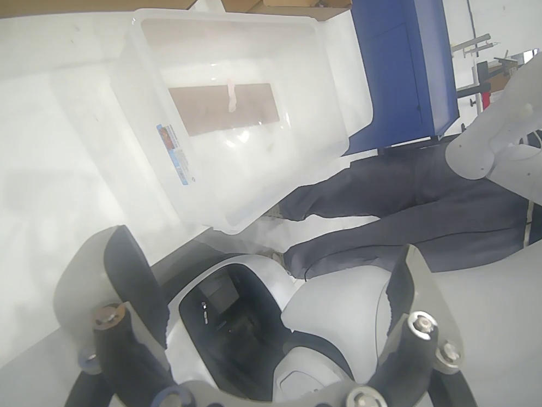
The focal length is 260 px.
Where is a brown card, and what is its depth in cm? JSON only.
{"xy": [202, 106], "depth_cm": 34.3}
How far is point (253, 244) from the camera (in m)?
1.30
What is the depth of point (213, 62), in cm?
35.6
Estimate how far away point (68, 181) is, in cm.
23.6
